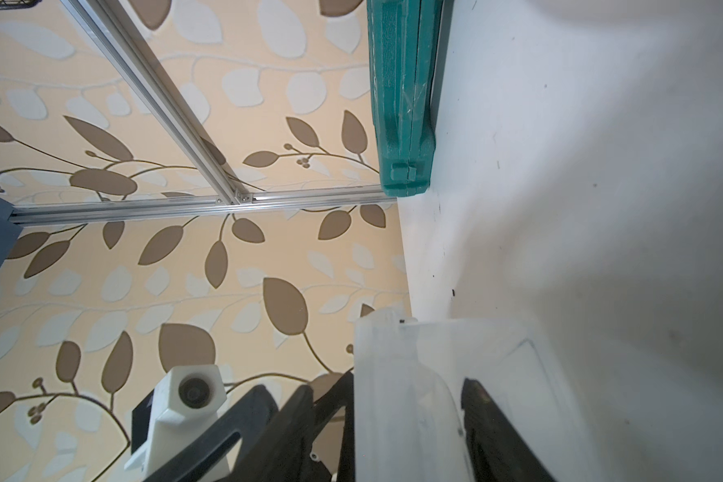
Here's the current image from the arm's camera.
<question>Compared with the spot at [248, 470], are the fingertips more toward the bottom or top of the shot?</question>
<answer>Top.</answer>
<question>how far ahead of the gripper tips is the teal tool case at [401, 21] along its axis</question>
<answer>Approximately 17.0 cm.</answer>
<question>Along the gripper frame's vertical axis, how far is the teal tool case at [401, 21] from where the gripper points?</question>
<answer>Up: 13.0 cm.</answer>
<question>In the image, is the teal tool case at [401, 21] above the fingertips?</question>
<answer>Yes.</answer>
